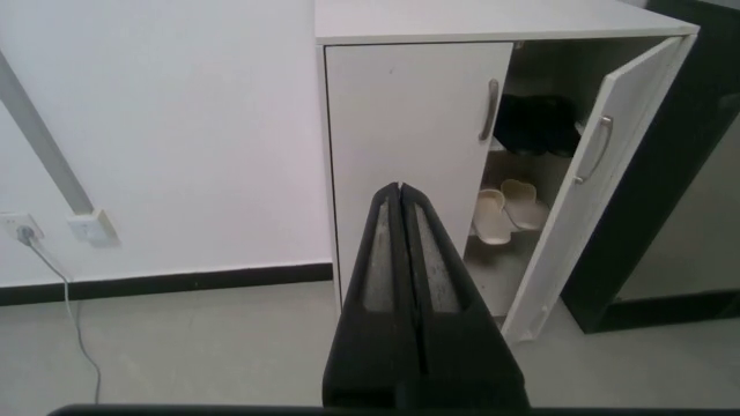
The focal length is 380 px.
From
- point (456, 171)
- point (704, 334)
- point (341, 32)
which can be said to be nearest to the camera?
point (341, 32)

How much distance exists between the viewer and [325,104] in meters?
0.492

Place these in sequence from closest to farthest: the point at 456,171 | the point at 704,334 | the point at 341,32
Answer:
1. the point at 341,32
2. the point at 456,171
3. the point at 704,334

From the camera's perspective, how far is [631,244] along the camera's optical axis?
0.810m

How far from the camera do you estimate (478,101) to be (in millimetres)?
538

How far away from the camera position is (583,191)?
620 millimetres

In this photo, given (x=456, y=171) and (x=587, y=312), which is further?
(x=587, y=312)

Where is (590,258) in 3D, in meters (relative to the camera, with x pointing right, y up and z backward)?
(0.563, -0.117, -0.955)

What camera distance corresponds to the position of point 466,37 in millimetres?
473

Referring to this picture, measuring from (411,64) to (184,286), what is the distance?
0.918 m

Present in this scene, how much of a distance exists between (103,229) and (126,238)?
6.3 cm

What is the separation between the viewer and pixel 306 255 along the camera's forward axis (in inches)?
42.51

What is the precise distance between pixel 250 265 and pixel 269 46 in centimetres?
60.3

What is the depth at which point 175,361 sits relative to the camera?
957 millimetres

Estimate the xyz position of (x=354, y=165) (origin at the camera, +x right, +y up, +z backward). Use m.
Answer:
(-0.021, 0.070, -0.573)

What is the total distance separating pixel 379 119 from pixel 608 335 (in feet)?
3.140

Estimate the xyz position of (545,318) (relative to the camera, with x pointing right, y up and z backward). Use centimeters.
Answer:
(43.0, -25.8, -91.6)

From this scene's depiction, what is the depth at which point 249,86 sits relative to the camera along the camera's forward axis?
75.7 cm

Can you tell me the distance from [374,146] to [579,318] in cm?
80.7

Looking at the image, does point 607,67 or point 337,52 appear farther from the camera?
point 607,67

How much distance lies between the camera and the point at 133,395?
2.915ft

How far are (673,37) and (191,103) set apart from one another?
81.6 cm

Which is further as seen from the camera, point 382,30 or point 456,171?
point 456,171
